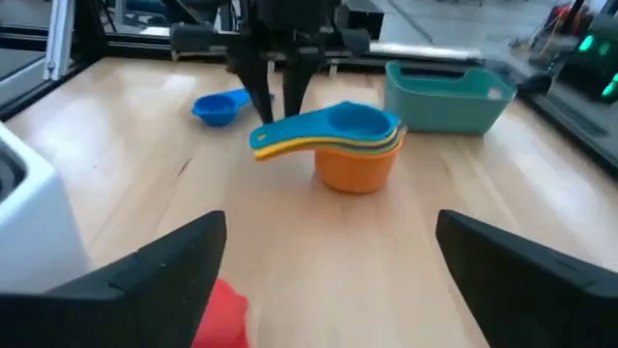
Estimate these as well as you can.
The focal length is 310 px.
What move in the plane normal to the approach direction makes the tool tip face the basket near (446, 97) head-on?
1) 15.6 centimetres to the right, 0.9 centimetres up
2) 15.6 centimetres to the left, 0.9 centimetres up

1

What forward advance puts the fingertips level with the basket near (446, 97)?
1) 93.9 centimetres
2) 28.6 centimetres
3) 51.8 centimetres

2

